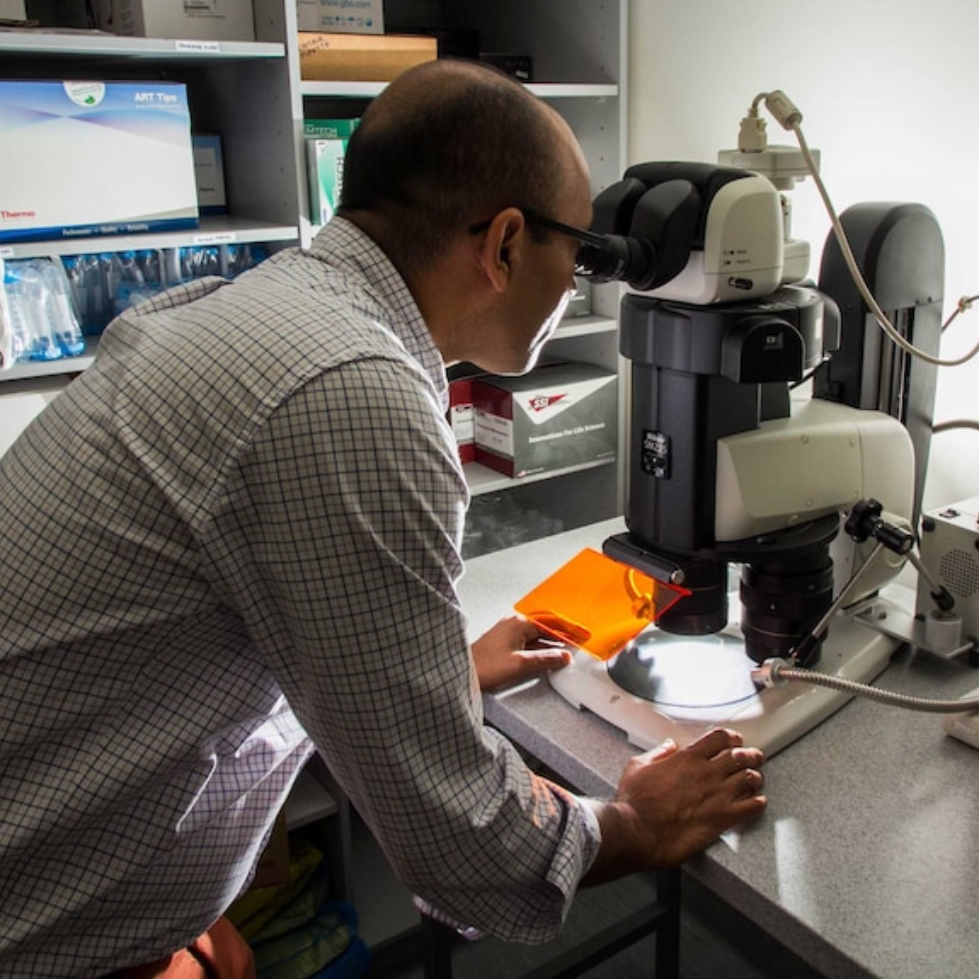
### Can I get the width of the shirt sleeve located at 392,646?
around 0.16m

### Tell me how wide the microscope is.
around 0.30m

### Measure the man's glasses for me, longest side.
around 0.13m

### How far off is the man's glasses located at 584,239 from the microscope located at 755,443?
around 0.26m

